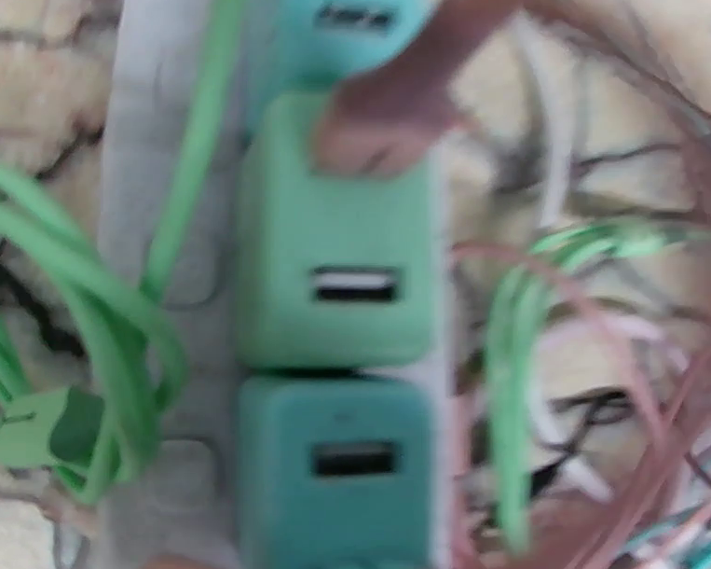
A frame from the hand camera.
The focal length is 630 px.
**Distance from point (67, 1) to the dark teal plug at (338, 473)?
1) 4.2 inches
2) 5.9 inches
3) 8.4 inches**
2) 5.9 inches

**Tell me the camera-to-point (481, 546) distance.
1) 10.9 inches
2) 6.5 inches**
2) 6.5 inches

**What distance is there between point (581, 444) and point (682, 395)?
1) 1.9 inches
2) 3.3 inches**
1) 1.9 inches

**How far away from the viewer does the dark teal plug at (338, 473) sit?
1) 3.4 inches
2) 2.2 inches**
1) 3.4 inches

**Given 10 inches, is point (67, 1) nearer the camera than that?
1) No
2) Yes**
2) Yes

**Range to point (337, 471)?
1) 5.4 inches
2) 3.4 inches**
2) 3.4 inches

